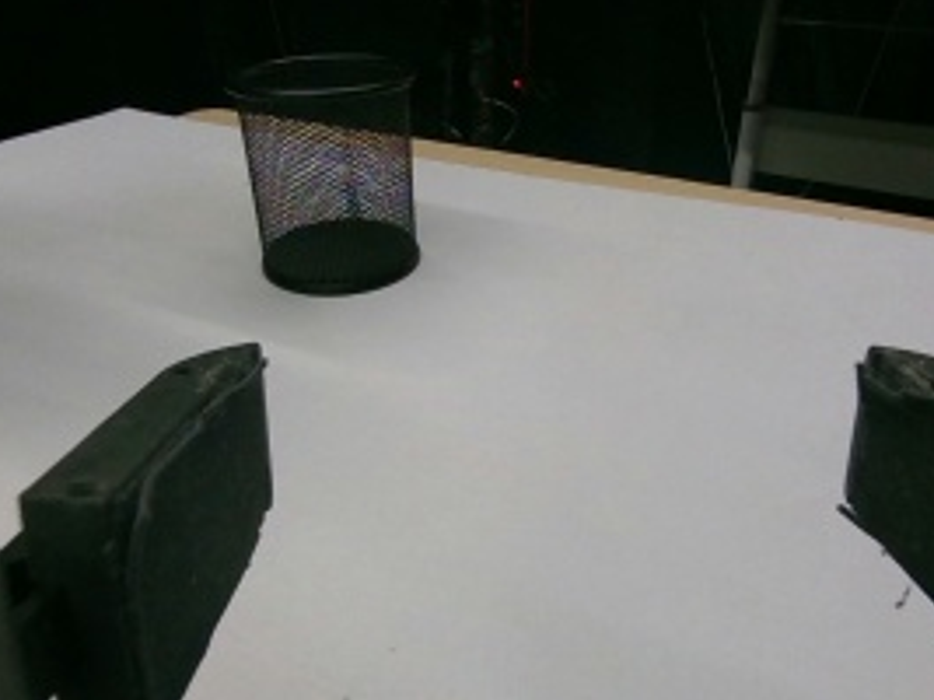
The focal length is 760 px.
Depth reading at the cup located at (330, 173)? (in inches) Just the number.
14
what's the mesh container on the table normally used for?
holding pens and pencils
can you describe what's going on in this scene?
a black mesh holder stands near the back of a white-covered table with a light wooden edge. two dark gripper fingers reach in from the left and right, open with nothing between them. the background is mostly dark, with a small red light and a pale pole visible.
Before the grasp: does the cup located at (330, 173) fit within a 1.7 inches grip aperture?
no
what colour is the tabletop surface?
the tabletop surface is white.
